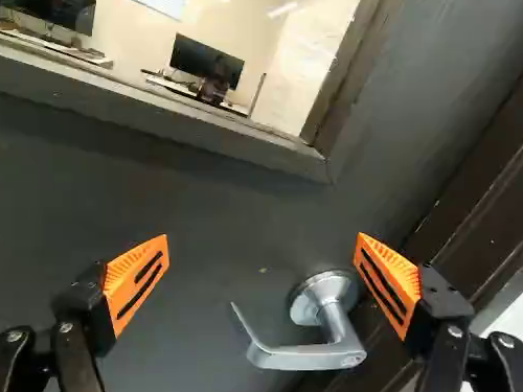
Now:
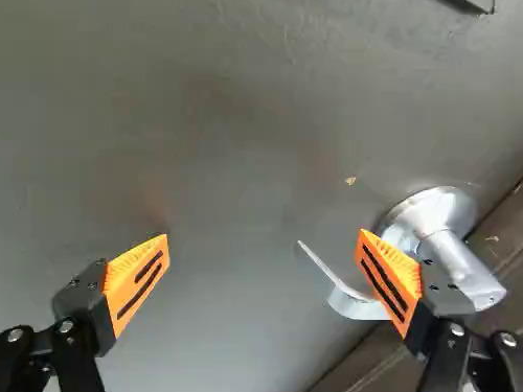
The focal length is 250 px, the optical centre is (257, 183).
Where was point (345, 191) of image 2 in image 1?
[260, 276]
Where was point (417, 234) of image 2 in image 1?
[317, 304]
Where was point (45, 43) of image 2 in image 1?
[54, 206]
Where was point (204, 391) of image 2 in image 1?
out of view
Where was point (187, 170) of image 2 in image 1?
hidden
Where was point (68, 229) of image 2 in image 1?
[48, 312]
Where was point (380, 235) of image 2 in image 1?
[291, 306]
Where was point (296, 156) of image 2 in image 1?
[221, 257]
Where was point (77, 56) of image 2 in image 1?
[74, 212]
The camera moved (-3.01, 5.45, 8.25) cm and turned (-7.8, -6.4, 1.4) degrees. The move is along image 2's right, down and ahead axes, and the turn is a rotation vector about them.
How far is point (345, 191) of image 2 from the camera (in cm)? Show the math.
In image 1: (260, 276)
Lens distortion: small
With the camera's turn undone = (260, 276) rotated by (7.8, 6.4, -1.4) degrees = (289, 239)
Shift in x = 289 − 345 = -56 px
Pixels from centre = 289 − 257 = 32 px
Depth = (focal length × move right − pixels from centre × move ahead) ÷ shift = (250 × (-3.01) − 32 × 8.25) ÷ (-56) = (-752.5 − 264) ÷ (-56) = -1016.5 ÷ (-56) = 18.2 cm
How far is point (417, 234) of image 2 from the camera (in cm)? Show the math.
In image 1: (317, 304)
Lens distortion: small
With the camera's turn undone = (317, 304) rotated by (7.8, 6.4, -1.4) degrees = (346, 266)
Shift in x = 346 − 417 = -71 px
Pixels from centre = 346 − 257 = 89 px
Depth = (focal length × move right − pixels from centre × move ahead) ÷ shift = (250 × (-3.01) − 89 × 8.25) ÷ (-71) = (-752.5 − 734.25) ÷ (-71) = -1486.75 ÷ (-71) = 20.9 cm
